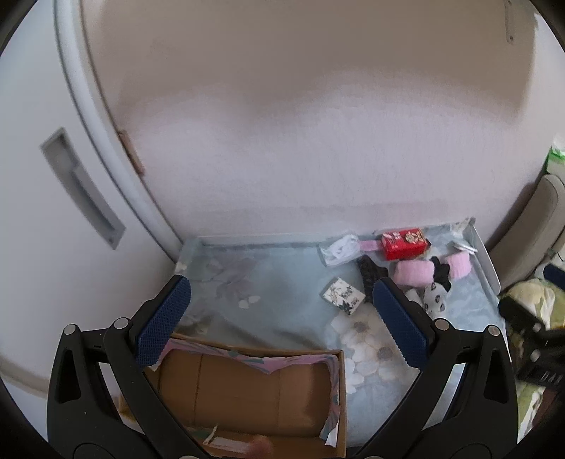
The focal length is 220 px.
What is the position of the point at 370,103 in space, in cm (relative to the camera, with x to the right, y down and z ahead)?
(11.1, -15.7, 22.5)

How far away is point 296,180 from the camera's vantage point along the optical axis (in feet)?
1.07

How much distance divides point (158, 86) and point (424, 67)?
348mm

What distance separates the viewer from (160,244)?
404 millimetres

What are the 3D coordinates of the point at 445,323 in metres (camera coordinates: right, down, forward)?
(0.066, 0.039, 0.063)

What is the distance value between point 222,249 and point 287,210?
0.19 meters

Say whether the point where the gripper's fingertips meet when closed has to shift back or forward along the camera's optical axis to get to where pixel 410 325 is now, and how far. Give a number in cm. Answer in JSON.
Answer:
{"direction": "back", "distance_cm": 6.1}

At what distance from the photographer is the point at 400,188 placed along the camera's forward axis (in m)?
0.32

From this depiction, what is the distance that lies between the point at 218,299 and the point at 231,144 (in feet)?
0.97

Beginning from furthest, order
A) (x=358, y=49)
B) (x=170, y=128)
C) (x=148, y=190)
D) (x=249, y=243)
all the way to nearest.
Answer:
(x=249, y=243), (x=148, y=190), (x=170, y=128), (x=358, y=49)

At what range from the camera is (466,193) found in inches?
12.13

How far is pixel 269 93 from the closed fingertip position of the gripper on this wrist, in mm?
220

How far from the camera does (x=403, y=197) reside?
0.34 meters

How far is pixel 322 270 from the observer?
1.393ft

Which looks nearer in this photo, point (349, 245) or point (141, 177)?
point (141, 177)

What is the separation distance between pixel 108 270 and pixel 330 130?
39.6cm

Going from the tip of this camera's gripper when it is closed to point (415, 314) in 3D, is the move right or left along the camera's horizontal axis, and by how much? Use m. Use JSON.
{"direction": "right", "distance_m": 0.055}

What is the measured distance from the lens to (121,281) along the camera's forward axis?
0.950 feet

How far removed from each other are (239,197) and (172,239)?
19.0 centimetres

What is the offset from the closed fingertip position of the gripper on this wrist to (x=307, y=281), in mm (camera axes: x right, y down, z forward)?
(49, 70, 286)

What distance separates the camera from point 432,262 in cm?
33.6

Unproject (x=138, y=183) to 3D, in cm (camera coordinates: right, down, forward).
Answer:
(-24.6, -7.6, 30.8)

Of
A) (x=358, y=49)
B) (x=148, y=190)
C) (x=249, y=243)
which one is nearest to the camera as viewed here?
(x=358, y=49)

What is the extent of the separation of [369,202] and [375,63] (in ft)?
0.75

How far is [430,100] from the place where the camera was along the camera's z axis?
0.20 metres

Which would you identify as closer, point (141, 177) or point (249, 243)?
point (141, 177)

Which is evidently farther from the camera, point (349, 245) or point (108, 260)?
point (349, 245)
